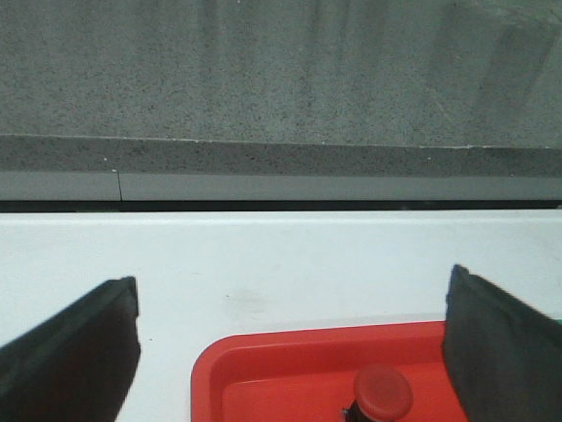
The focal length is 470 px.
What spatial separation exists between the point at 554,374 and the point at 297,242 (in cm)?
45.2

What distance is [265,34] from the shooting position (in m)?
0.729

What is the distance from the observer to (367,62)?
689mm

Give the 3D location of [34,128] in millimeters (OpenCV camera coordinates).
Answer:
(-236, -79, 463)

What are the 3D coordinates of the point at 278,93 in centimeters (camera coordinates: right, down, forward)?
(-0.3, -14.4, 58.0)

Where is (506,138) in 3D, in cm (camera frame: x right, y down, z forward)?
(26.3, -8.5, 55.0)

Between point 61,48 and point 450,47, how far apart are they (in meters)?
0.589

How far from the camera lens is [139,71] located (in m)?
0.583

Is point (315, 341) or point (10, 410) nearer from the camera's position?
point (10, 410)

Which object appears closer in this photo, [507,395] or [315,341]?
[507,395]

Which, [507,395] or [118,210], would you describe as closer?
[507,395]

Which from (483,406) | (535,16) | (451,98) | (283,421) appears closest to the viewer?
(483,406)

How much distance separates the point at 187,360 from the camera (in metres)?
0.400

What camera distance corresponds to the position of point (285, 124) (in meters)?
0.523

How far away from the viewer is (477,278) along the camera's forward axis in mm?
99

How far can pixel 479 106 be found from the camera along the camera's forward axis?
0.611 m

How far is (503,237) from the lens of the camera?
1.854 ft

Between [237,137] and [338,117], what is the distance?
0.422 ft

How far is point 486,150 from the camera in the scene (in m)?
0.531

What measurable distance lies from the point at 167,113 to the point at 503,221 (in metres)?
0.422

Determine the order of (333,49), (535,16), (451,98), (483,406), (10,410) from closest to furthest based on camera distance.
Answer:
1. (10,410)
2. (483,406)
3. (451,98)
4. (333,49)
5. (535,16)

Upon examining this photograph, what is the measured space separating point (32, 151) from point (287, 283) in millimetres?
277

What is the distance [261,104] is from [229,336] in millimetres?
282
